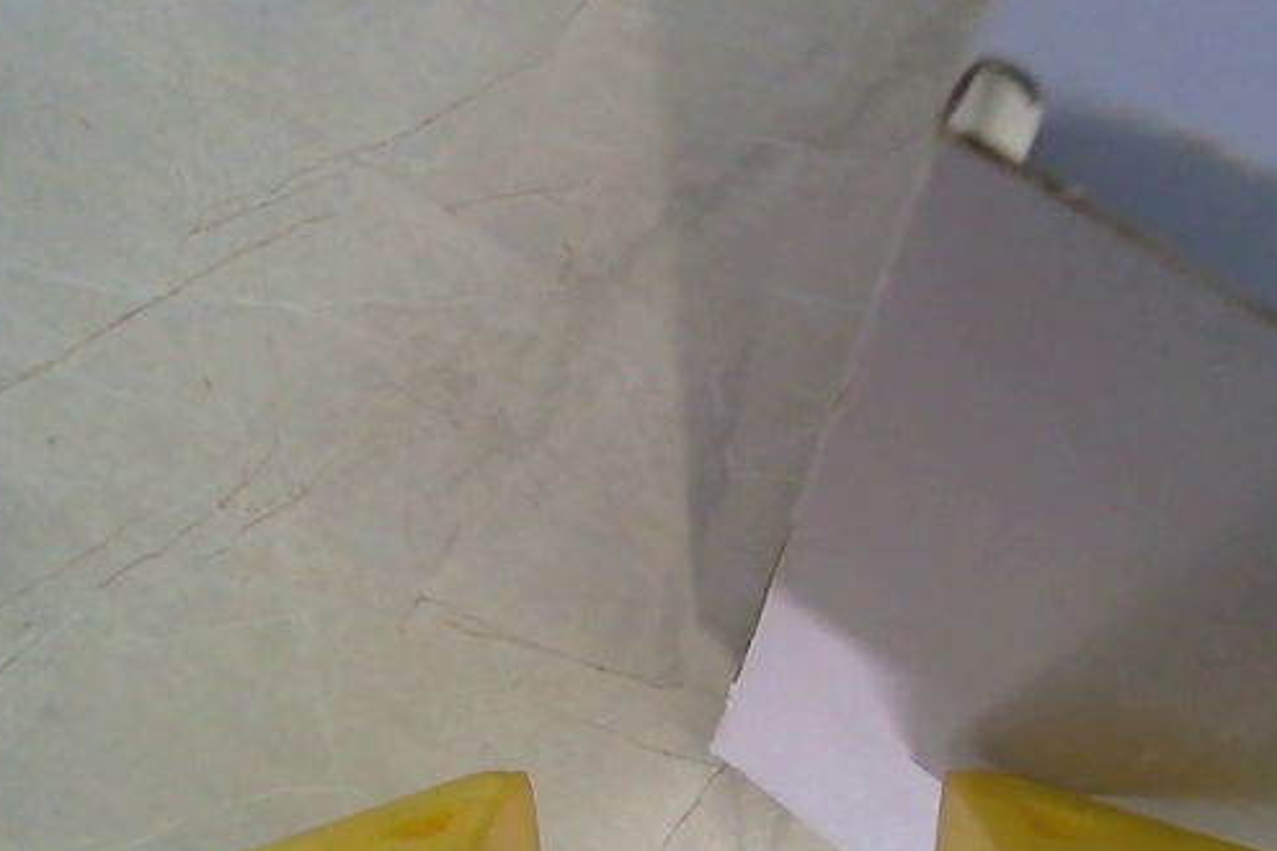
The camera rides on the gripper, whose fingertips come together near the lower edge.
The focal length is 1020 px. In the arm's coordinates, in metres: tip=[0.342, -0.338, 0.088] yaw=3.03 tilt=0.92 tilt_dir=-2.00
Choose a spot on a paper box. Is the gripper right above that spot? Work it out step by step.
Paper box: pixel (1159, 522)
Spot straight below the gripper: (569, 847)
Offset right in the picture ≈ 0.008 m
Offset up in the picture ≈ 0.016 m
Picture right, in the arm's axes = (cos(yaw), sin(yaw)) = (cos(3.03), sin(3.03)) = (-0.994, 0.111)
Picture up, in the arm's axes = (-sin(yaw), cos(yaw)) = (-0.111, -0.994)
Move = offset right × picture right + offset up × picture up = 0.008 × (-0.994, 0.111) + 0.016 × (-0.111, -0.994) = (-0.010, -0.015) m
Goal = tip + move = (0.342, -0.338) + (-0.010, -0.015) = (0.332, -0.353) m
Distance to move = √((-0.010)² + (-0.015)²) = 0.018 m
Lined up (within 0.02 m)? 0.018 < 0.02, so yes
